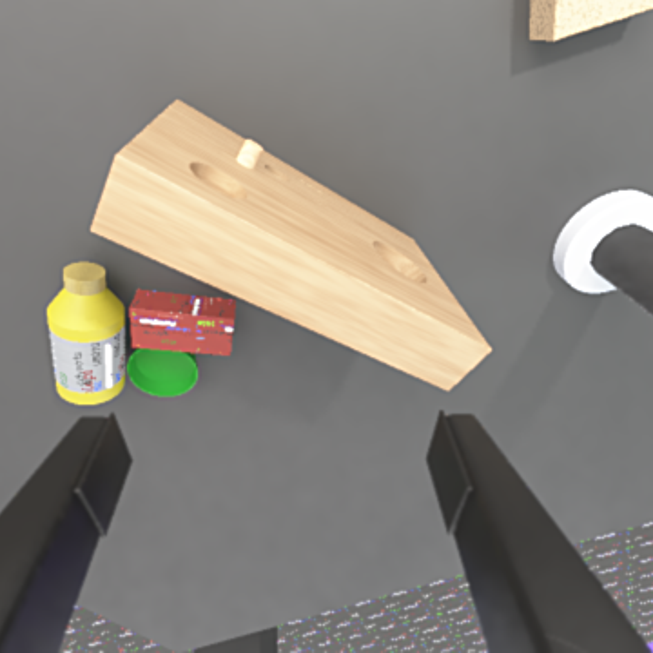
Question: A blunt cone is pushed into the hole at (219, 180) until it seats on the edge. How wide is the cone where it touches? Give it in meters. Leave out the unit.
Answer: 0.032

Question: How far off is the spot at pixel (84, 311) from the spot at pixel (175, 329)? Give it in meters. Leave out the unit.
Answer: 0.073

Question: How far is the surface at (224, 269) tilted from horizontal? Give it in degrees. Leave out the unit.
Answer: 0

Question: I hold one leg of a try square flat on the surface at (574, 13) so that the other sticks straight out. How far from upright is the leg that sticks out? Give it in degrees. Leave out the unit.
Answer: 0

